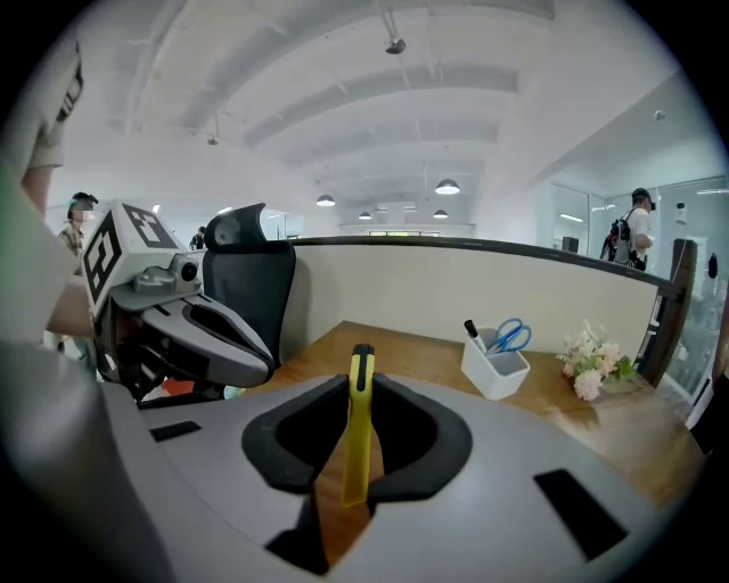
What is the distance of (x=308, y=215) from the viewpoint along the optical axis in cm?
494.4

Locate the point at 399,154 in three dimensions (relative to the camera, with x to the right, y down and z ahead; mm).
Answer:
(818, -2882, 3051)

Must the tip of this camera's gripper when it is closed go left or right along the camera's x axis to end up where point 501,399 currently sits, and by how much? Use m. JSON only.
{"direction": "right", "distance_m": 0.263}

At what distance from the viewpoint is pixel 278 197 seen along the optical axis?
4185mm

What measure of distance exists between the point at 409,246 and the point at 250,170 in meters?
4.851

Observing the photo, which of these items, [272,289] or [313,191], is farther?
[313,191]

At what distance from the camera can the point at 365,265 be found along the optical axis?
0.518m

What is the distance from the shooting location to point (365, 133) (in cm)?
261.4

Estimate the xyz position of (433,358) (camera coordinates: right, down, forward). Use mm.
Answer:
(171, 159, 372)

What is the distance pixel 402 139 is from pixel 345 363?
152.72 inches

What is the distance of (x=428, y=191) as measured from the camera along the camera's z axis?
4.160m

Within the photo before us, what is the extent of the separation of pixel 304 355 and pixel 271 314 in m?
0.238

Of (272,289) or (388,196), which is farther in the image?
(388,196)

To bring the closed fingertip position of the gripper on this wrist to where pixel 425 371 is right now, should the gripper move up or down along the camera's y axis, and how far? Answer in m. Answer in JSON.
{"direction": "down", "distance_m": 0.118}

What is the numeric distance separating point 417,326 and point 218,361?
46.8cm

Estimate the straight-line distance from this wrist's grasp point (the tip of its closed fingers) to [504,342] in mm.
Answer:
350

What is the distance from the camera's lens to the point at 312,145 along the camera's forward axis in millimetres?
2980

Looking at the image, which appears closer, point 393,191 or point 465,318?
point 465,318

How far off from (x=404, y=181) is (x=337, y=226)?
2471 mm

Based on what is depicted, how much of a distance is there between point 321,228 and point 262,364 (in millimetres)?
5595

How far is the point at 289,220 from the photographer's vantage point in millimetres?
4864

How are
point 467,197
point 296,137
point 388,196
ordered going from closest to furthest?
1. point 296,137
2. point 467,197
3. point 388,196

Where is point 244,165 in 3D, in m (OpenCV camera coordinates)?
(-2.749, -2.958, 3.094)

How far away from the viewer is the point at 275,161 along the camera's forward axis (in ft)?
11.391

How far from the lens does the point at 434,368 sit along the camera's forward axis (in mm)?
337

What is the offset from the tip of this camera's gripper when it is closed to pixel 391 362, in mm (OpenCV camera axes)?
(76, 109, 260)

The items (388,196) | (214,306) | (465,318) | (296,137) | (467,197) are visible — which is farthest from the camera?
(388,196)
